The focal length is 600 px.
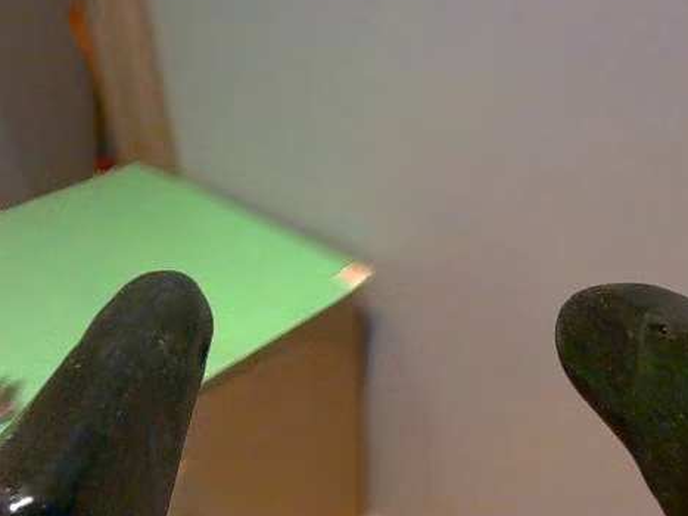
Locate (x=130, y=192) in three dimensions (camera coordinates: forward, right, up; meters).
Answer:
(0.763, -0.270, 0.082)

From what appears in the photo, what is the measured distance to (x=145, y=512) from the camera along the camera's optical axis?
70 millimetres

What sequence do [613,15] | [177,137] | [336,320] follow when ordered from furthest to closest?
[177,137]
[336,320]
[613,15]

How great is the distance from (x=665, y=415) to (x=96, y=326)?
7.6cm

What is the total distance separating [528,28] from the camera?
0.38 m

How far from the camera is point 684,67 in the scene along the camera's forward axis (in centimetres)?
32.7

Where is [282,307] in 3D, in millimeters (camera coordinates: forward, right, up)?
(521, -54, -44)

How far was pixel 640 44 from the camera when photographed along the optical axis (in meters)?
0.34

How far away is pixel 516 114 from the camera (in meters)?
0.41

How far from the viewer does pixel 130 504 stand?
2.63 inches

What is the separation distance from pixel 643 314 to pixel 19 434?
0.08m

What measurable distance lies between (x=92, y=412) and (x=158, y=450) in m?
0.01

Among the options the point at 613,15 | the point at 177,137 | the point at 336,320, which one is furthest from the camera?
the point at 177,137

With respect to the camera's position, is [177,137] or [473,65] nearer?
[473,65]

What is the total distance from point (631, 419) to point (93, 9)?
105.9cm

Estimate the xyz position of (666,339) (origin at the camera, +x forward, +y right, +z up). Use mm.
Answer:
(74, 40, -10)

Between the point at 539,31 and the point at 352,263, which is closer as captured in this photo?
the point at 539,31

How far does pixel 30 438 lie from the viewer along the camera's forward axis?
61mm

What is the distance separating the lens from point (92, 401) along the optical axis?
0.06m

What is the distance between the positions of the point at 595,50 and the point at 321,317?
1.010 ft

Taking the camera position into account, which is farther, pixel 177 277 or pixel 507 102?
pixel 507 102

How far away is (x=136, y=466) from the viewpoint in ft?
0.22
